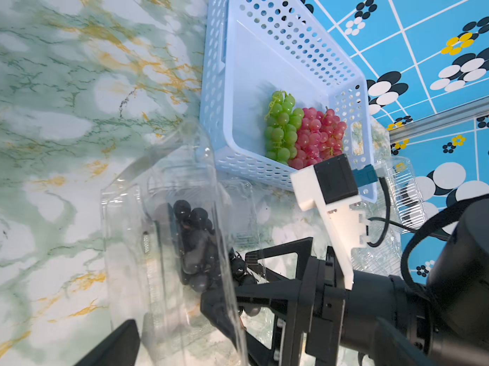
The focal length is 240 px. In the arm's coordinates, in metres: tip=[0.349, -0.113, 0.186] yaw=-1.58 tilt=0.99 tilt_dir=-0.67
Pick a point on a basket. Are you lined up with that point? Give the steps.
Basket: pixel (272, 50)
Where the gripper would land if it went straight down: (122, 294)
Offset right in the picture ≈ 0.197 m
Offset up in the picture ≈ 0.372 m
Picture right, in the arm's axes = (cos(yaw), sin(yaw)) = (cos(-1.58), sin(-1.58)) = (-0.009, -1.000)
Picture up, in the arm's axes = (-sin(yaw), cos(yaw)) = (1.000, -0.009)
Move = offset right × picture right + offset up × picture up = 0.197 × (-0.009, -1.000) + 0.372 × (1.000, -0.009) = (0.370, -0.200) m
Goal = tip + move = (0.349, -0.113) + (0.370, -0.200) = (0.719, -0.313) m
Distance to move = √(0.370² + (-0.200)²) = 0.421 m
Lined up (within 0.02 m)? 0.421 ≥ 0.02, so no
